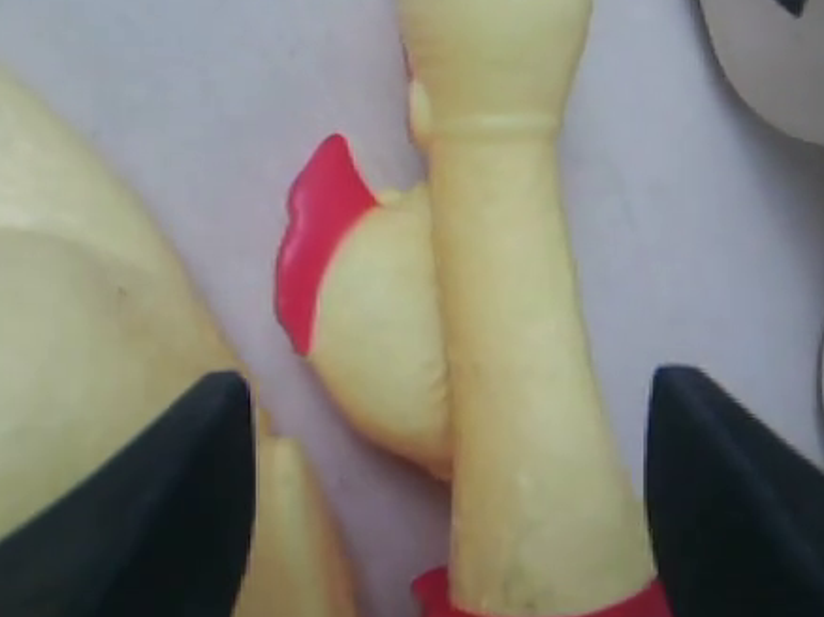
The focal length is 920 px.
Q1. What left-right shift would put the TCP in line with the long yellow rubber chicken at (427,298) (metres)?
A1. left: 0.004 metres

Q2. Let me know the depth of the long yellow rubber chicken at (427,298). Give it in metres.
A2. approximately 0.184 metres

